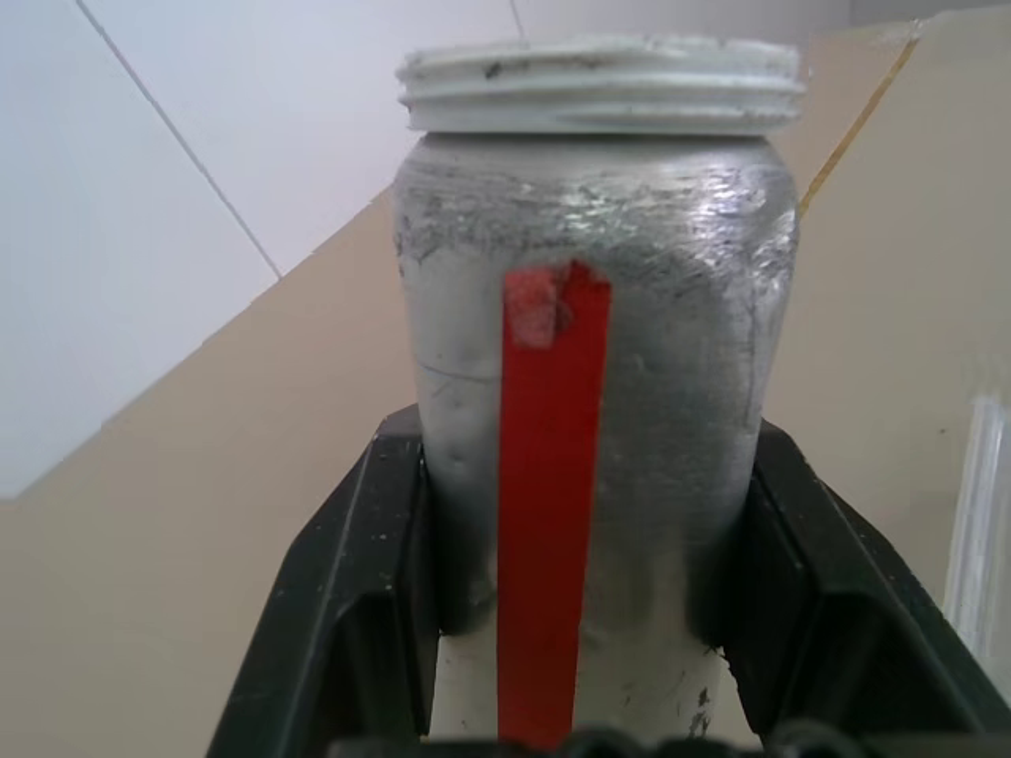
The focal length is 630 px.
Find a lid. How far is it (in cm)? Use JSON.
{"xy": [594, 86], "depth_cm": 5.4}
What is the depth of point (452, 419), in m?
0.065
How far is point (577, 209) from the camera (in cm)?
5.6
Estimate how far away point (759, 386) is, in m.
0.064
